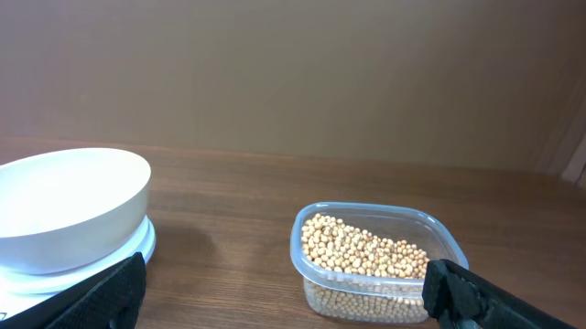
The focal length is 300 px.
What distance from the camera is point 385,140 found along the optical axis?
614 mm

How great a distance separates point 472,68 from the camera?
1.784ft

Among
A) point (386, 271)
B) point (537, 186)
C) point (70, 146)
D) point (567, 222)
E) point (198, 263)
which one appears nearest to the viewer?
point (386, 271)

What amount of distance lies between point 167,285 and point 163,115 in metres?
0.402

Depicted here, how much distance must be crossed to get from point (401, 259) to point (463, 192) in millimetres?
296

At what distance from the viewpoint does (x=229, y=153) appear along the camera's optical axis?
2.057ft

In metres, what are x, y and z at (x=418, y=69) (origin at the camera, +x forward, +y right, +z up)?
(0.550, 0.240, 0.175)

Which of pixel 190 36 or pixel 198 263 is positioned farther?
pixel 190 36

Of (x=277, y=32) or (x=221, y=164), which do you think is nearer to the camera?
(x=277, y=32)

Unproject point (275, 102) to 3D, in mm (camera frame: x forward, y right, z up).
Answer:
(591, -29, 122)

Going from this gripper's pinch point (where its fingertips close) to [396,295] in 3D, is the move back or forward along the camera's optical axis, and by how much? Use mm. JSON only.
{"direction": "forward", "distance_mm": 145}

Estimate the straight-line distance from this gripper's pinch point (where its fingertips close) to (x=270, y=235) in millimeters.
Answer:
309

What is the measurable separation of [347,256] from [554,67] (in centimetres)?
56.3

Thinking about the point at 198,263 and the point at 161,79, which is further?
the point at 161,79

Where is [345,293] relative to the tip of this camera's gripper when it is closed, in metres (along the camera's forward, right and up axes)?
(0.162, 0.049, -0.078)

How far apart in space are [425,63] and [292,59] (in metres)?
0.245

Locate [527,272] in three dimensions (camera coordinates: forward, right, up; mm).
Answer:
(358, 290, -133)

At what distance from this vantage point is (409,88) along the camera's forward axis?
566mm

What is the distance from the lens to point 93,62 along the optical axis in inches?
22.61

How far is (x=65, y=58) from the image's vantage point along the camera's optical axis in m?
0.574

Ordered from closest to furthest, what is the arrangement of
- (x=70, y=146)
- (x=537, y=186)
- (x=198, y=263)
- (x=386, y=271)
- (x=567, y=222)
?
(x=386, y=271)
(x=198, y=263)
(x=567, y=222)
(x=537, y=186)
(x=70, y=146)

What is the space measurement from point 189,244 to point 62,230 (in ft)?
0.512

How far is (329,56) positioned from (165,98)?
1.099ft

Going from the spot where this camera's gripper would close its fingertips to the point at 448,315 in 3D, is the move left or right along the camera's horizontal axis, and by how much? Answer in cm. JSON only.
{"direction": "right", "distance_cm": 4.7}

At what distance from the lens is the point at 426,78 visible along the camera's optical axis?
21.88 inches

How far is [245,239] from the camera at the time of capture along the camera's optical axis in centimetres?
38.7

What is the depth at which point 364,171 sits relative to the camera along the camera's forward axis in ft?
1.927
